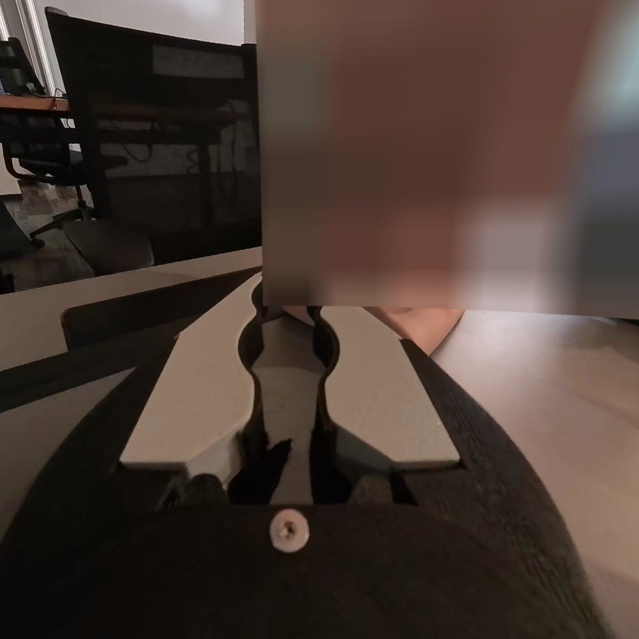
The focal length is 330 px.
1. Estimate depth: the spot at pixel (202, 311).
It's roughly 32.7 centimeters from the lens.
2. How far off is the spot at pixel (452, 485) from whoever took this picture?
I'd estimate 6.4 centimeters.
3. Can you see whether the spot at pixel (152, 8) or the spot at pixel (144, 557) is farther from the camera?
The spot at pixel (152, 8) is the more distant one.
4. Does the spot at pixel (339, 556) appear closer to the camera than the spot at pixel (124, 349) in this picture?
Yes
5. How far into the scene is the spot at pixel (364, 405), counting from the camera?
The spot at pixel (364, 405) sits about 7.7 centimeters away.
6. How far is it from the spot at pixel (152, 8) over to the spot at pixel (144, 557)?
It comes to 480.1 centimeters.
